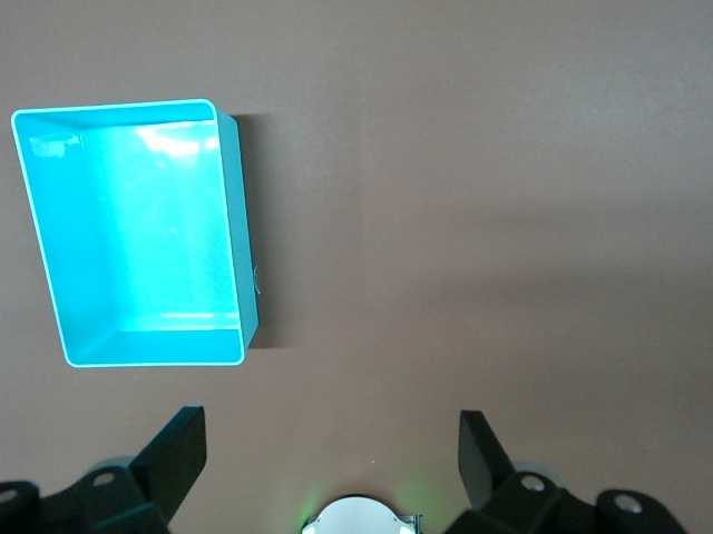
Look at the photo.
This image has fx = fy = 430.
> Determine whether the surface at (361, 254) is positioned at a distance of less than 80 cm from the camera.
yes
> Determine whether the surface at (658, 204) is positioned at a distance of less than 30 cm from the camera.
no
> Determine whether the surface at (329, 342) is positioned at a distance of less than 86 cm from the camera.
yes
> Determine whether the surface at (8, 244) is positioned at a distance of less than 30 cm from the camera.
no
